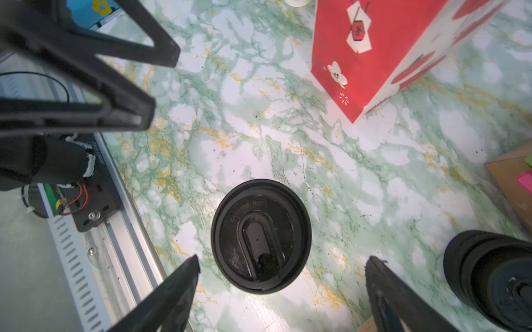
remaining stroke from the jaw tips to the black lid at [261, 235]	4.6 centimetres
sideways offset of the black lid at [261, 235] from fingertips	1.4 centimetres left
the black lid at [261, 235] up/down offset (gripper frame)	3.0 centimetres down
